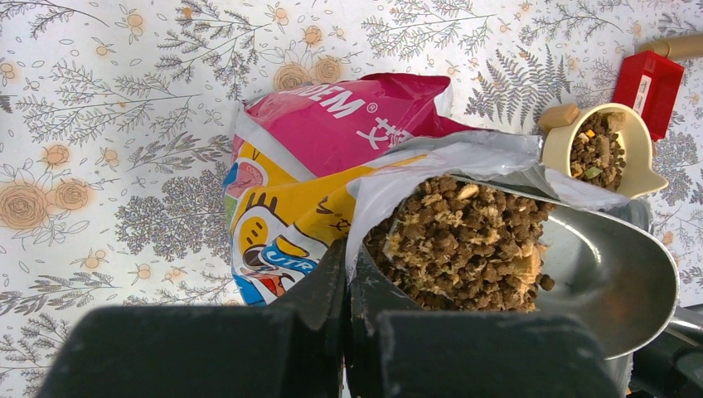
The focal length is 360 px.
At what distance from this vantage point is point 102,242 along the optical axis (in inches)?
13.59

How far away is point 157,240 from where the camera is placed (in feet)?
1.17

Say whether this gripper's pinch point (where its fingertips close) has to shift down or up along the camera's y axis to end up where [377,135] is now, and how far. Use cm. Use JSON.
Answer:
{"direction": "up", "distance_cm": 5.2}

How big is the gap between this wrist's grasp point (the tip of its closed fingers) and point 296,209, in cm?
3.0

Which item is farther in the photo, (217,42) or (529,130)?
(529,130)

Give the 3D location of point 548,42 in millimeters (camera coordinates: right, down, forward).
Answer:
(247, -203, 446)

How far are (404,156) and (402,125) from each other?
0.04 meters

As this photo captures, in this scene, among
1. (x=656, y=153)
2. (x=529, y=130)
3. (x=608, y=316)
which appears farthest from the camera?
(x=656, y=153)

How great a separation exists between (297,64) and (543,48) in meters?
0.31

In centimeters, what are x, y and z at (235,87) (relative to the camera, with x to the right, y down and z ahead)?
(-12.1, -11.8, 36.3)

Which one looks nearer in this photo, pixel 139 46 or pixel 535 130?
pixel 139 46

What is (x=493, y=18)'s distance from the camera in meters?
0.43

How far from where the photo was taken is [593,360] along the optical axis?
31mm

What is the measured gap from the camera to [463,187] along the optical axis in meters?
0.17

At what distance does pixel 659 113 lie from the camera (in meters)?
0.46

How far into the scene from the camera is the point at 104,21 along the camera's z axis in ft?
1.09

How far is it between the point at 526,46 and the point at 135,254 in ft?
1.66

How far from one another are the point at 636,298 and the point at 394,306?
17.2 cm

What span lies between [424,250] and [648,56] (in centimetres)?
48.4

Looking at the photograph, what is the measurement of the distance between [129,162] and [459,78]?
0.37 metres

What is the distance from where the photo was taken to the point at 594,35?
0.46m

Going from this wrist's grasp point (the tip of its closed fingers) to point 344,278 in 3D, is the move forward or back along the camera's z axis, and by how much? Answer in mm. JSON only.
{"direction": "back", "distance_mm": 47}

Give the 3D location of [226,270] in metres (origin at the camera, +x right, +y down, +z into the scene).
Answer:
(-0.133, 0.071, 0.375)

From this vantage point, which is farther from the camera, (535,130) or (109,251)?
(535,130)

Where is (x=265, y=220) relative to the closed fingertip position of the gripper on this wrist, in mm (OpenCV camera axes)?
(-41, -10, 25)

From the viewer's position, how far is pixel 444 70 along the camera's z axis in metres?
0.42

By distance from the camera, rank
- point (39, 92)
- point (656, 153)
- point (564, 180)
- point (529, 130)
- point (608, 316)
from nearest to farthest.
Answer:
point (564, 180), point (608, 316), point (39, 92), point (529, 130), point (656, 153)
